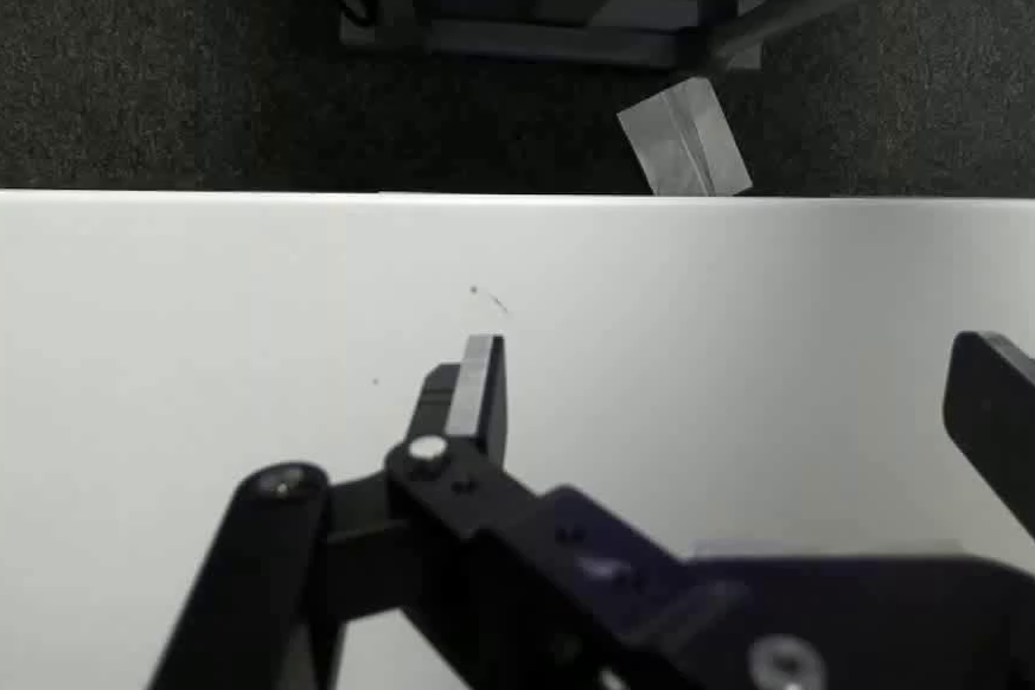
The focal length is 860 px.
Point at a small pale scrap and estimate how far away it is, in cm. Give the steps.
Position in the image: (676, 128)
Opposite edges: (642, 166), (729, 129)
Size in the image = sqrt((729 - 642)**2 + (166 - 129)**2) = 95 px
Real size ~ 14.6 cm
Distance from the camera = focal length * real size / size in the image = 860 * 14.6 / 95 = 132.2 cm
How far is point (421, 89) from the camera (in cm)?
124.3
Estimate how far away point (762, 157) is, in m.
1.392
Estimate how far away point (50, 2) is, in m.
1.149
